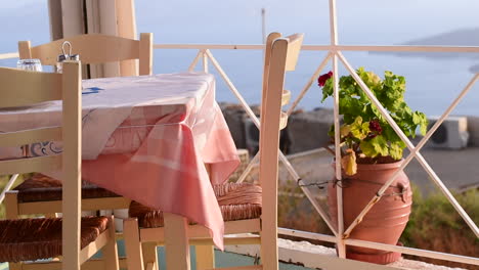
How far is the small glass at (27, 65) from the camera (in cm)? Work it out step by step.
Opposite edges: (16, 65), (42, 65)
Real span: about 8.1 cm
Span in the image = 42 - 16 = 26 px
Focal length: about 1410 px
Distance = focal length * real span / span in the image = 1410 * 8.1 / 26 = 439.3 cm
